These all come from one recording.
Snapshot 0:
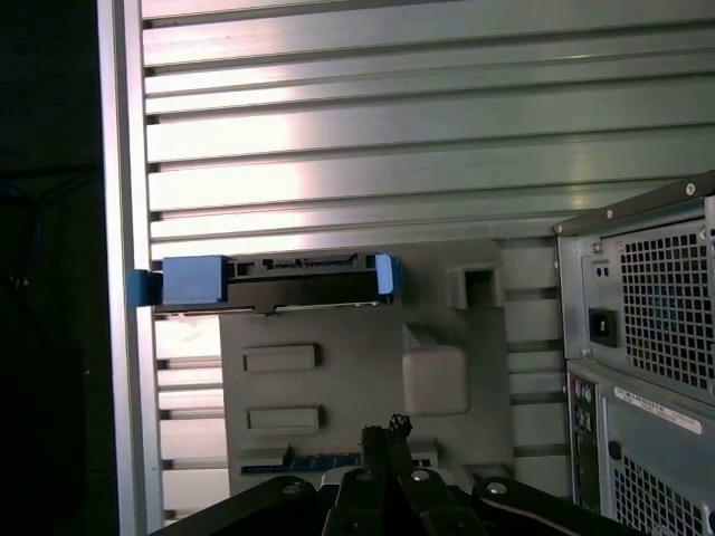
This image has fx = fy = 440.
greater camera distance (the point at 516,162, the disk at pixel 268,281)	the point at 516,162
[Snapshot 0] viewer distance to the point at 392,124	0.346 meters
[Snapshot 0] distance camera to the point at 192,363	0.352 meters
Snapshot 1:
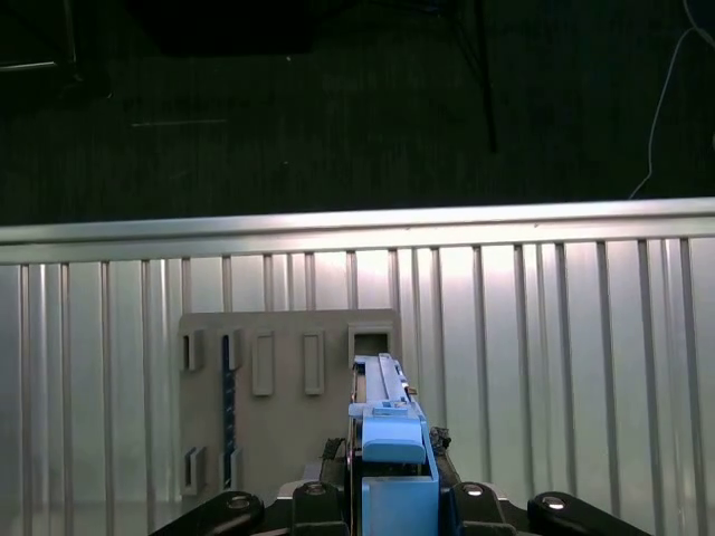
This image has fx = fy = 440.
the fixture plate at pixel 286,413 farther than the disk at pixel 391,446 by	0.280 meters
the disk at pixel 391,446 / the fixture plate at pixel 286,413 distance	0.301 meters
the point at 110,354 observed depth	0.419 meters
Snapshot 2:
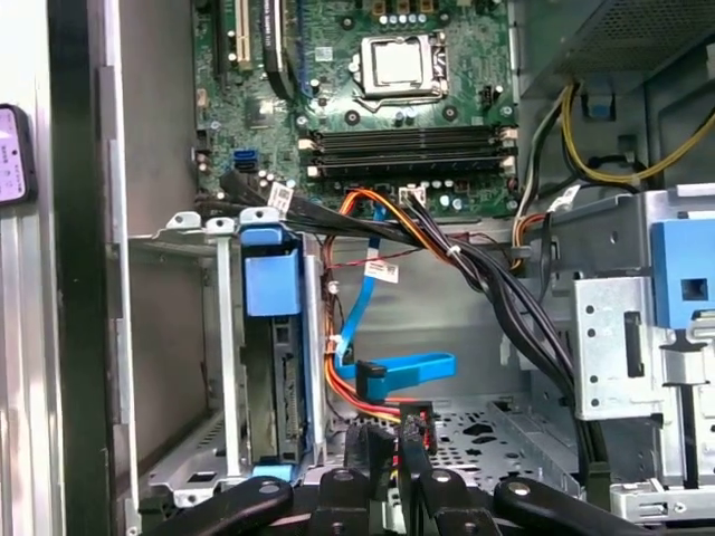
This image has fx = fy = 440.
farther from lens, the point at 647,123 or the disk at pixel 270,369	the point at 647,123
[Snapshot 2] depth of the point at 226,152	0.336 meters
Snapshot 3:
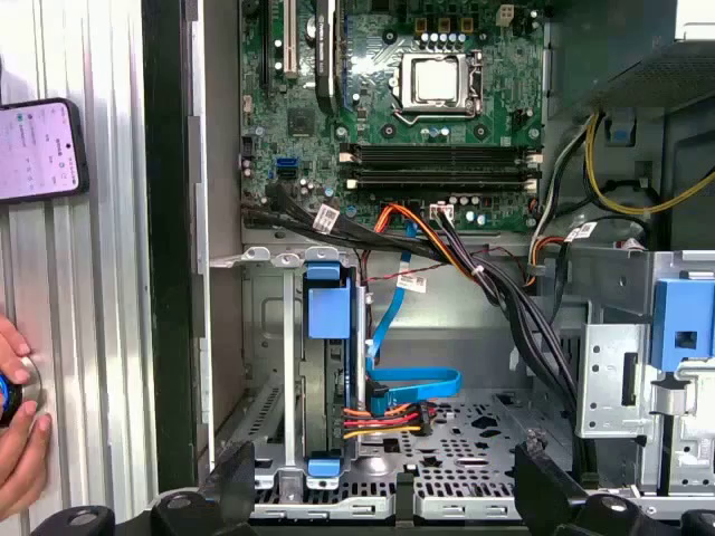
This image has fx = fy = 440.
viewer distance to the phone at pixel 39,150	0.340 meters
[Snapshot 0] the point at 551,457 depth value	0.332 meters
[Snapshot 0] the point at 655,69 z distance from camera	0.335 meters
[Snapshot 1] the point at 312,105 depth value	1.230 meters
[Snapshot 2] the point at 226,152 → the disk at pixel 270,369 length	0.202 meters
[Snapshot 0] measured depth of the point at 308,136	0.350 meters
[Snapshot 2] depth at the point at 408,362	0.227 meters
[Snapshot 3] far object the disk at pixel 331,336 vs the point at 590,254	the point at 590,254
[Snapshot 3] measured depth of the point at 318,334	0.228 meters
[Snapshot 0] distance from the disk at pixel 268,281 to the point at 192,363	0.196 meters
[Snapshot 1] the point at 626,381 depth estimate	0.415 meters
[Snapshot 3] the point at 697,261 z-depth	0.217 meters
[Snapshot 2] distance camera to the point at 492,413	0.327 meters
